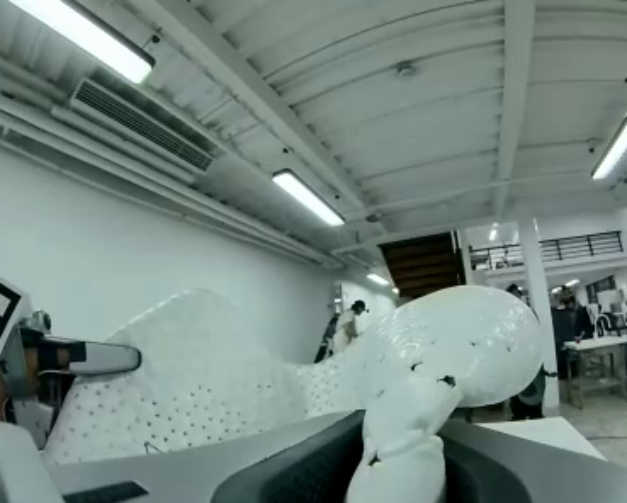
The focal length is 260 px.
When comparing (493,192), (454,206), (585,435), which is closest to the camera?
(585,435)

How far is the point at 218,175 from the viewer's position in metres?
2.781

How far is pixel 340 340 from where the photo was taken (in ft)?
11.750

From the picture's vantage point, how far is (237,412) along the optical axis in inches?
10.32

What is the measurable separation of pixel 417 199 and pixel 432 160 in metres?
0.470

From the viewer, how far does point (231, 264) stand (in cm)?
333.8

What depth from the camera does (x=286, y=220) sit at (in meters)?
3.794

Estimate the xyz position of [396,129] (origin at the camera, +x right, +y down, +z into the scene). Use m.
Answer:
(0.669, -1.072, 2.070)

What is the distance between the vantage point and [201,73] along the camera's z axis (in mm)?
1623

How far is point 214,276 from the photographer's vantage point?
3103 mm

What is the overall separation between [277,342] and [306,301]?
971 millimetres

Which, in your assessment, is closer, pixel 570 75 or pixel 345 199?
pixel 570 75

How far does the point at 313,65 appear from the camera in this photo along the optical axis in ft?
5.180

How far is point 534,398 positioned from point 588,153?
8.773 feet

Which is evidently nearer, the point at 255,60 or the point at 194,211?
the point at 255,60

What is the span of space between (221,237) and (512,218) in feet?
12.637

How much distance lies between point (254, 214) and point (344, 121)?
197.8cm

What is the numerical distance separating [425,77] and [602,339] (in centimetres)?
356.9

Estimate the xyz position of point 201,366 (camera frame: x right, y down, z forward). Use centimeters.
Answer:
(-13.4, 12.6, 28.2)

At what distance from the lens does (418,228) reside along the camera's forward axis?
141.64 inches

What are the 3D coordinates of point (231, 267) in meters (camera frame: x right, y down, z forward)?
(-1.031, 0.191, 3.325)

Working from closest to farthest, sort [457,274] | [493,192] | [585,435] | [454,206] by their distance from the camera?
[585,435], [493,192], [454,206], [457,274]

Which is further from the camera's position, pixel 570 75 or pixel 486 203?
pixel 486 203
